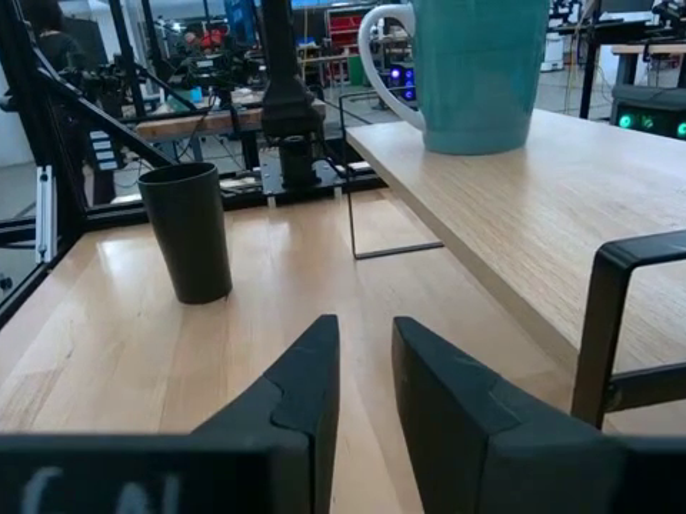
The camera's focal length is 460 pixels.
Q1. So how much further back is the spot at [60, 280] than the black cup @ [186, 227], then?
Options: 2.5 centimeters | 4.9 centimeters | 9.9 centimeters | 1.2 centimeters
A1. 9.9 centimeters

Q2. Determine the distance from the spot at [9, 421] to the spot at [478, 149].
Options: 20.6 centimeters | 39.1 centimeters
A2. 39.1 centimeters

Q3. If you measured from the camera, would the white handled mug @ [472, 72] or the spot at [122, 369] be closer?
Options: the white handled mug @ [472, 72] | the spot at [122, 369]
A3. the white handled mug @ [472, 72]

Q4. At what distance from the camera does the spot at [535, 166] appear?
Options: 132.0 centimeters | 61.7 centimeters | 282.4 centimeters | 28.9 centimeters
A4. 28.9 centimeters

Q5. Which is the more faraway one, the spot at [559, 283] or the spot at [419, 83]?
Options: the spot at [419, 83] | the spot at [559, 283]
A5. the spot at [419, 83]

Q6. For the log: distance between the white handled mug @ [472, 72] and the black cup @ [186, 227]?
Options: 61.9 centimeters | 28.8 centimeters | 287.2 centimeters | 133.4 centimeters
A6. 28.8 centimeters

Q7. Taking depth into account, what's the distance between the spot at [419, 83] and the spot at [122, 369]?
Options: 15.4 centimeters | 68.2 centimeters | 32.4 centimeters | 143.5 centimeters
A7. 32.4 centimeters

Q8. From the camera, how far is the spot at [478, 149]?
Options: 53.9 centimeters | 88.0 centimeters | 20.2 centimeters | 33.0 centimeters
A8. 33.0 centimeters

